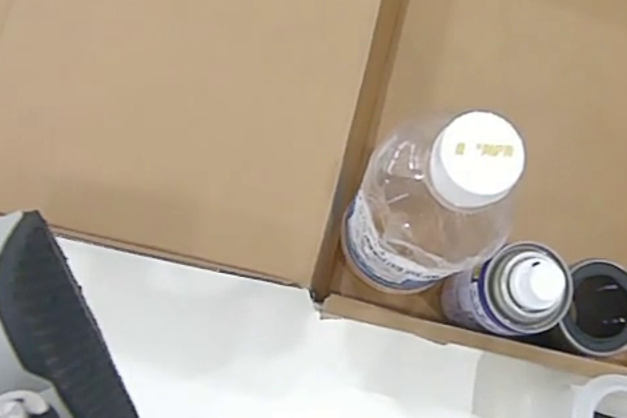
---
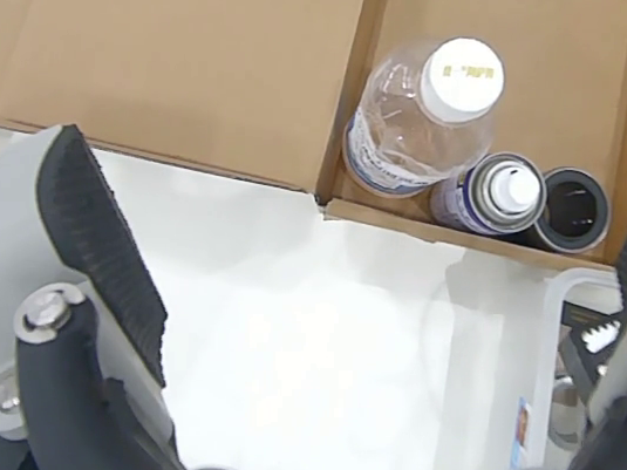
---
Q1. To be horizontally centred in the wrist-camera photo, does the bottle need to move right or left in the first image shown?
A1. left

